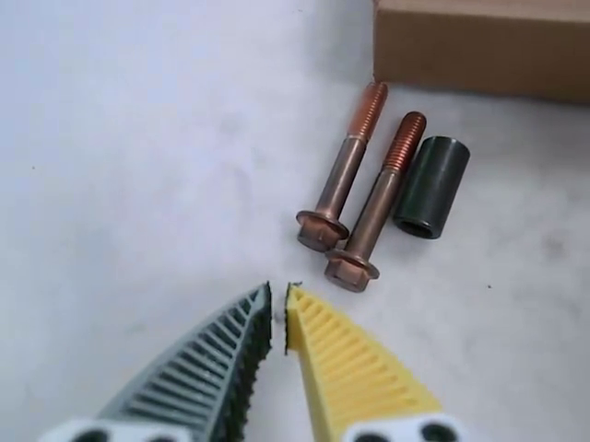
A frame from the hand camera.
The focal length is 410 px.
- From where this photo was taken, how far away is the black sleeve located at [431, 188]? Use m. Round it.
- The depth is 0.14 m.
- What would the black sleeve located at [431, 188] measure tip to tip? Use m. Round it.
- About 0.04 m, I think.
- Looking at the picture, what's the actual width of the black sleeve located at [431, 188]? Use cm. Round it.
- 2 cm, roughly.
